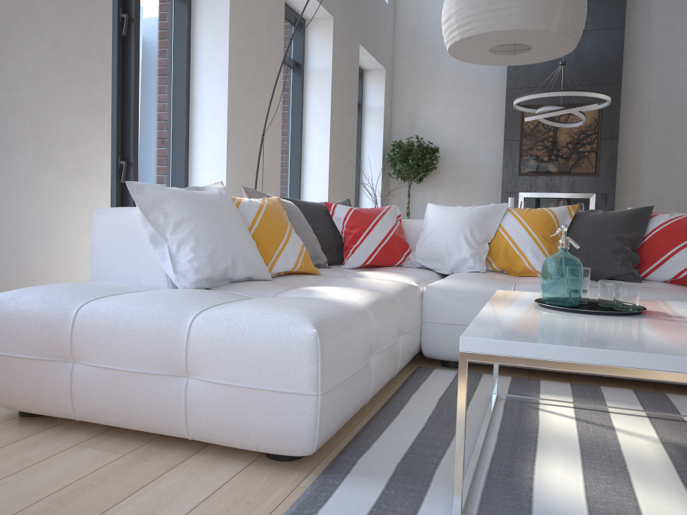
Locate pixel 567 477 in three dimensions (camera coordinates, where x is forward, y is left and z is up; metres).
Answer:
(1.64, -0.62, -0.60)

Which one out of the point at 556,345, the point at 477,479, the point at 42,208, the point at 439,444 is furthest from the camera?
the point at 42,208

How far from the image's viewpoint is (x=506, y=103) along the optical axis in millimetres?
8474

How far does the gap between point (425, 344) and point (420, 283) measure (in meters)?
0.30

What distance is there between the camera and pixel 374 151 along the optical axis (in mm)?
8988

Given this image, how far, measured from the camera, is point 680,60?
26.3ft

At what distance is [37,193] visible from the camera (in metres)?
2.94

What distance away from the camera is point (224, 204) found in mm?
2454

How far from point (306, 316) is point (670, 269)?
224cm

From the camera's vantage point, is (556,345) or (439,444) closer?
(556,345)

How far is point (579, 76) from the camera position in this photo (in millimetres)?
8146

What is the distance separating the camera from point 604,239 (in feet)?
10.3

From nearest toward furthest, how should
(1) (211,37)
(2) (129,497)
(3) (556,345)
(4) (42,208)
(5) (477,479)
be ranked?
1. (3) (556,345)
2. (2) (129,497)
3. (5) (477,479)
4. (4) (42,208)
5. (1) (211,37)

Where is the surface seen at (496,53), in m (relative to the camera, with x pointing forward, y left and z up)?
(2.86, -0.73, 0.98)

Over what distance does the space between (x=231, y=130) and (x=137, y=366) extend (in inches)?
127

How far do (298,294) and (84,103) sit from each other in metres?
1.87

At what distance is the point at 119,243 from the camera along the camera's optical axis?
239 cm

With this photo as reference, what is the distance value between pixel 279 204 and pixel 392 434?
1.41 meters

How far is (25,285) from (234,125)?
2.29 metres

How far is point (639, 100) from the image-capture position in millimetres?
8210

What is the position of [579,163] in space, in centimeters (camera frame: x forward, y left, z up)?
(818, -324, 129)

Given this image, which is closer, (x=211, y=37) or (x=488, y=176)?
(x=211, y=37)

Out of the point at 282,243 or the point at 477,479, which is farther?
the point at 282,243
